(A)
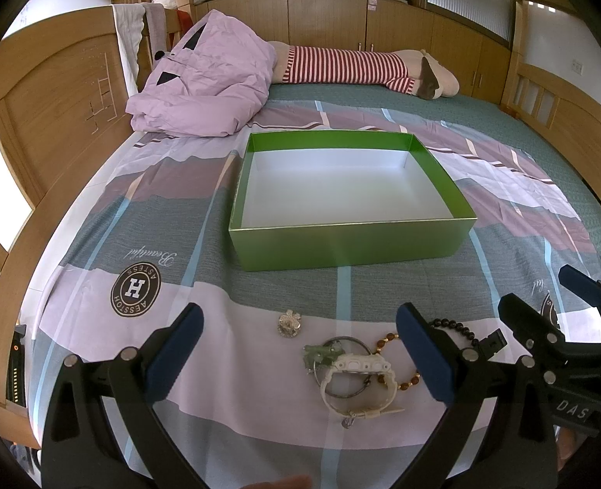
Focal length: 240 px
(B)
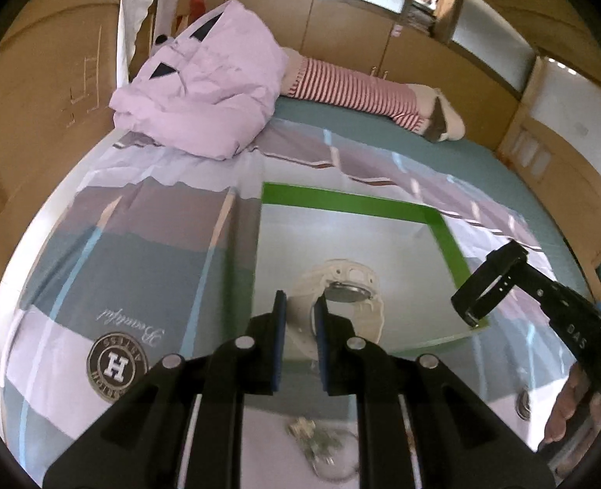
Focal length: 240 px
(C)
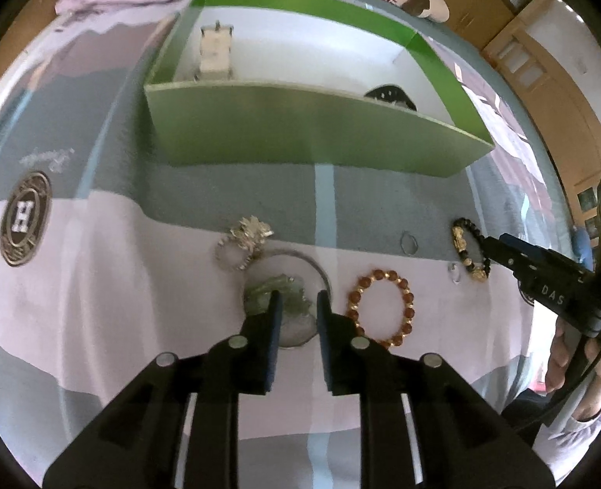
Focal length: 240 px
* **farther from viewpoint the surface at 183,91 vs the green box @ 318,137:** the green box @ 318,137
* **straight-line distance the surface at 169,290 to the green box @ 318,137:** 12.9 cm
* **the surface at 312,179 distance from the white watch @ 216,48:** 11.9 cm
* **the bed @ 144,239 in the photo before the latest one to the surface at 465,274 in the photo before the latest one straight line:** 44.0 cm
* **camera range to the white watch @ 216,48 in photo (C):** 10.9 cm
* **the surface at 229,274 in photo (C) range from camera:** 13.7 cm
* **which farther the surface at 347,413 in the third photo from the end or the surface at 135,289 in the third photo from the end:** the surface at 135,289 in the third photo from the end
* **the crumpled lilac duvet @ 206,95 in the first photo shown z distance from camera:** 48.9 cm
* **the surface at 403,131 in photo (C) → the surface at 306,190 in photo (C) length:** 8.0 cm
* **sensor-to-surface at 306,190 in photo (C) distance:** 16.5 cm
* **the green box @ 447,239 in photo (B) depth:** 31.0 cm
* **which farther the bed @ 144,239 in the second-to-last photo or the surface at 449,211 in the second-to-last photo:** the surface at 449,211 in the second-to-last photo
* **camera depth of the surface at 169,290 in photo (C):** 12.1 cm
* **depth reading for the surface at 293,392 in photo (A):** 18.6 cm
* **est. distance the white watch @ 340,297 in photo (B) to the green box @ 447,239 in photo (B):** 26.3 cm
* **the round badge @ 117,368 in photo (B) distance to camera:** 16.9 cm
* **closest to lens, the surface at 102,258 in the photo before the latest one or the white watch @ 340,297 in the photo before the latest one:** the white watch @ 340,297 in the photo before the latest one
